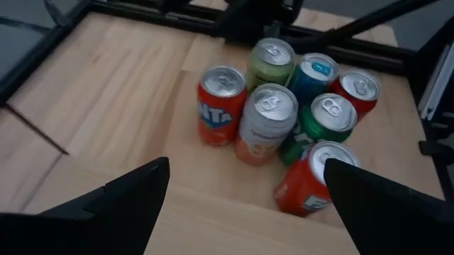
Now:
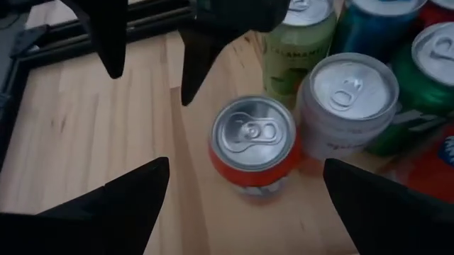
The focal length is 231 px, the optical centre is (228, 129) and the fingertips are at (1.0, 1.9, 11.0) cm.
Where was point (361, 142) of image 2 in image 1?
[267, 134]
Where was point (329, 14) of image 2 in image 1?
[287, 63]
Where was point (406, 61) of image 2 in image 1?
[310, 105]
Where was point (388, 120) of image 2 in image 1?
[286, 127]
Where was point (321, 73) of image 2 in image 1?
[264, 90]
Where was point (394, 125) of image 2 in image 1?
[295, 142]
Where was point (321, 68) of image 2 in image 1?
[265, 87]
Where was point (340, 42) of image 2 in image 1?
[289, 83]
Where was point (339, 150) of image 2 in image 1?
[255, 136]
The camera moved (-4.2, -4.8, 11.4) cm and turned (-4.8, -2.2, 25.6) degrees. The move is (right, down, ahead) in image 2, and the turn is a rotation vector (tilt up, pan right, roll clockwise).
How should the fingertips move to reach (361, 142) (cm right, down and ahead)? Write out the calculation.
In image 1: (267, 134)
Lens distortion: small
With the camera's turn undone = (267, 134) rotated by (4.8, 2.2, -25.6) degrees = (270, 96)
Disparity in x = 270 - 361 = -91 px
Pixels from centre = 270 - 228 = 42 px
Depth = (focal length · move right - pixels from centre · move ahead) / disparity = (231 · (-4.2) - 42 · 11.4) / (-91) = (-970.2 - 478.8) / (-91) = -1449 / (-91) = 15.9 cm
Right of the camera = (x - centre x) · depth / focal length = (361 - 228) · 15.9 / 231 = 9.2 cm
Down from the camera = (y - centre y) · depth / focal length = (142 - 129) · 15.9 / 231 = 0.9 cm
Offset = (right, down, depth) - fingertips = (9.2, 0.9, 15.9) - (1.0, 1.9, 11.0) = (8.2, -1.0, 4.9) cm
Between the fingers? no
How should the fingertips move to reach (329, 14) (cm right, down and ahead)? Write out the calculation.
In image 1: (287, 63)
Lens distortion: small
With the camera's turn undone = (287, 63) rotated by (4.8, 2.2, -25.6) degrees = (258, 19)
Disparity in x = 258 - 329 = -71 px
Pixels from centre = 258 - 228 = 30 px
Depth = (focal length · move right - pixels from centre · move ahead) / disparity = (231 · (-4.2) - 30 · 11.4) / (-71) = (-970.2 - 342) / (-71) = -1312.2 / (-71) = 18.5 cm
Right of the camera ≈ 8.2 cm
Down from the camera ≈ -9.4 cm
Offset = (right, down, depth) - fingertips = (8.2, -9.4, 18.5) - (1.0, 1.9, 11.0) = (7.2, -11.3, 7.5) cm
Between the fingers? no
